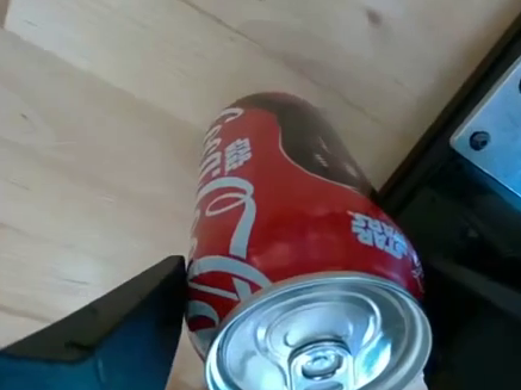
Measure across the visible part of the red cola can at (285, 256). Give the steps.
Physical size ≈ 5.5 cm
Edges: (190, 258), (415, 255)
Size in pixels = √((415 - 190)² + (258 - 255)²) = 225 px
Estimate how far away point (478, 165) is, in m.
0.179
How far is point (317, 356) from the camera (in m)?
0.087
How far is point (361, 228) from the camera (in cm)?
8.7
